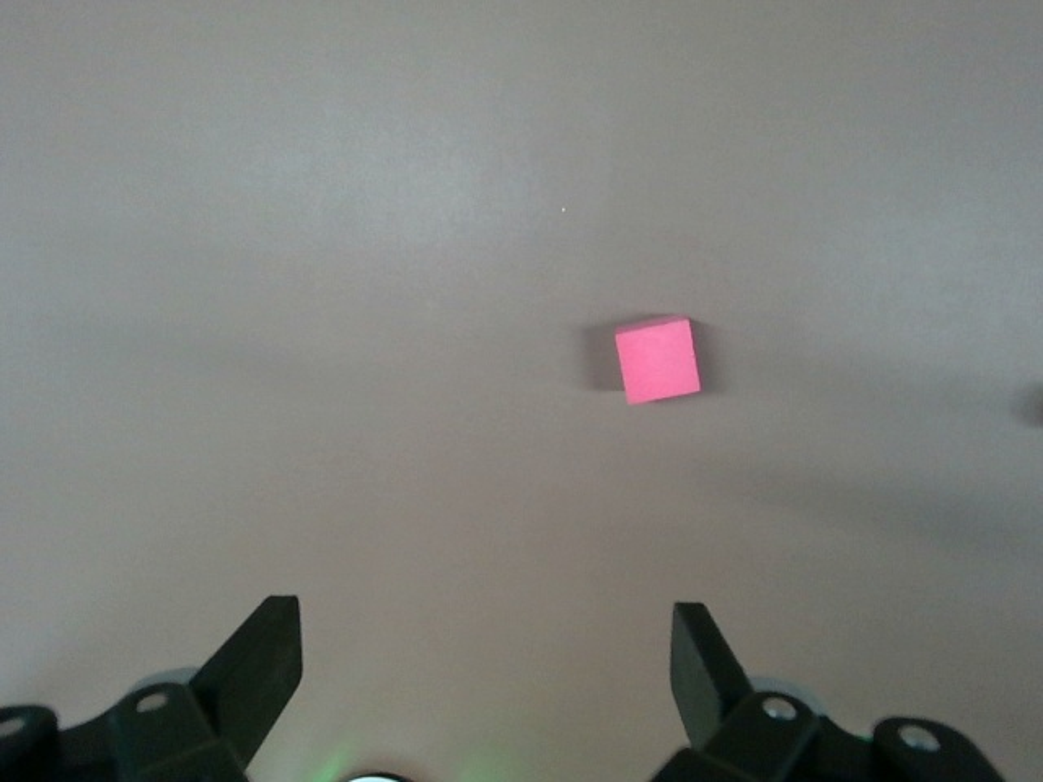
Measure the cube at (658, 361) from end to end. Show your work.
True size ≈ 6.5 cm
Edge pixels: (651, 319), (665, 398)
Size in the image = √((665 - 651)² + (398 - 319)²) = 80 px
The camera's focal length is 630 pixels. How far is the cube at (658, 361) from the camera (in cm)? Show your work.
Depth = focal length × true size / size in the image = 630 × 6.5 / 80 = 51.2 cm
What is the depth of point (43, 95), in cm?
60.2
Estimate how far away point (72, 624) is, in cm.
72.4
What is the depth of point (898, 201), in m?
0.512
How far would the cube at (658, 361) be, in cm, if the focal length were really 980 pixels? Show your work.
Depth = focal length × true size / size in the image = 980 × 6.5 / 80 = 79.6 cm
